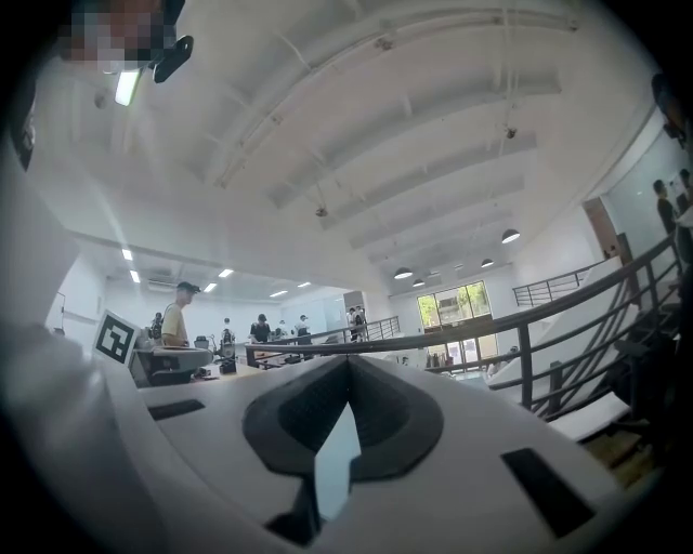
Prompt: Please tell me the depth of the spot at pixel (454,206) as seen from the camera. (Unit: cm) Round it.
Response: Estimated at 385 centimeters.

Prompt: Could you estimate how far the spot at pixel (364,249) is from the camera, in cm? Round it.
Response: Estimated at 566 centimeters.

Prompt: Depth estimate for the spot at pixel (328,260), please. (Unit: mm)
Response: Estimated at 4298 millimeters.

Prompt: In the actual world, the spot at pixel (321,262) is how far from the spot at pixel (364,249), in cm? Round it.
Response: They're about 212 centimeters apart.

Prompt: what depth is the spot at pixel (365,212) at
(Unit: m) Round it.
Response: The camera is 3.99 meters from the spot at pixel (365,212).

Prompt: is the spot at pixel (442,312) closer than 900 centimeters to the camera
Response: Yes

